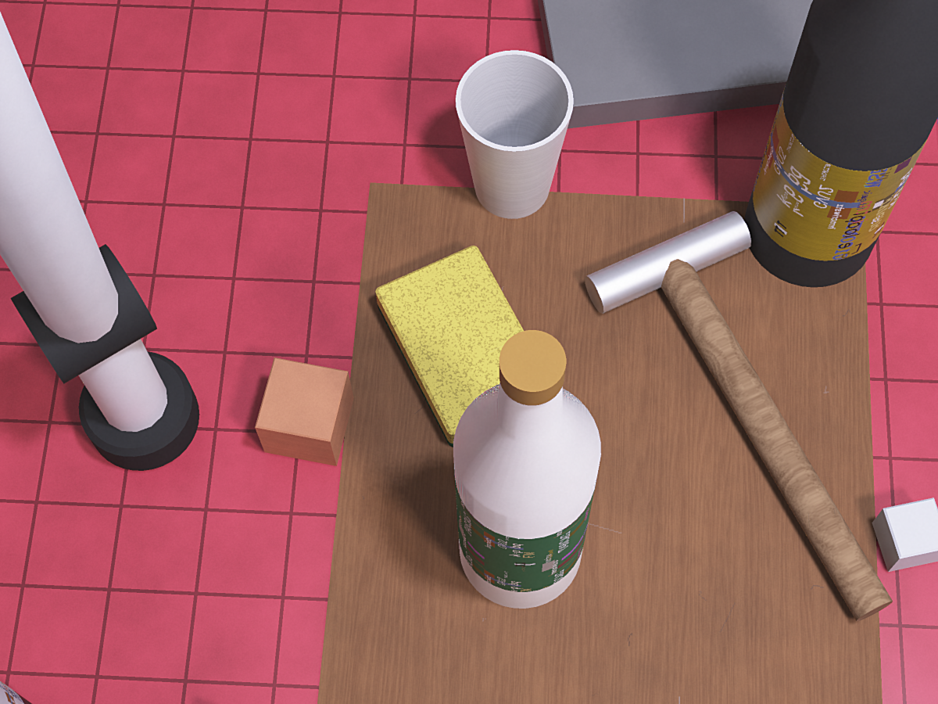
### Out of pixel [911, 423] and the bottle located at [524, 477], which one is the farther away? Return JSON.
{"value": "pixel [911, 423]"}

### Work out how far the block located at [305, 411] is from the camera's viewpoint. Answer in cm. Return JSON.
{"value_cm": 96.7}

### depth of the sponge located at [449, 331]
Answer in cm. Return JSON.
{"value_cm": 101.0}

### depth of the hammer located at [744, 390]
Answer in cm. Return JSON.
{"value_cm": 99.3}

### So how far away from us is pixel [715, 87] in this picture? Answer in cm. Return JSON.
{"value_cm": 107.6}

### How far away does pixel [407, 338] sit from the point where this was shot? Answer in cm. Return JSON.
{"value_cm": 100.8}

